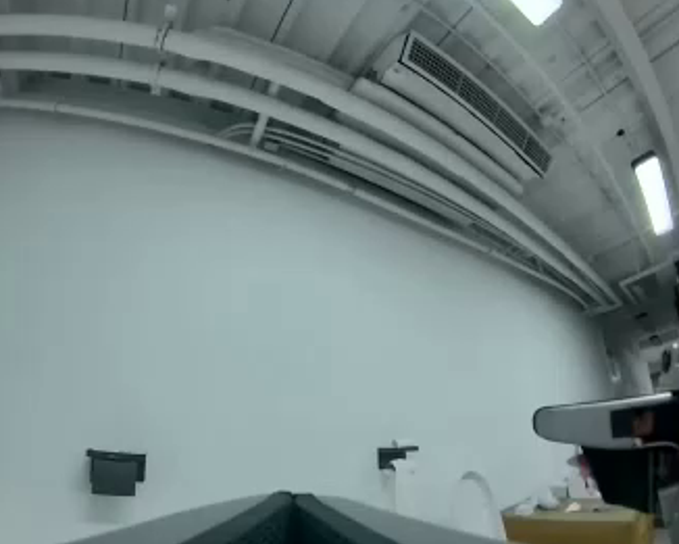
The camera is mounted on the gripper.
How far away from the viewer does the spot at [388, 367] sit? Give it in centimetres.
147.2 cm
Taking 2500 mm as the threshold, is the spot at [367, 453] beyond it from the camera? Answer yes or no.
no
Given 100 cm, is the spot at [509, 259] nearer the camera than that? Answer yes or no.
no
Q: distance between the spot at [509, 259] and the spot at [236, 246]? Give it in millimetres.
2248 mm
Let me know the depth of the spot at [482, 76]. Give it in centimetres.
168.7 cm
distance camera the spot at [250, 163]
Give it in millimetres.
1613 mm
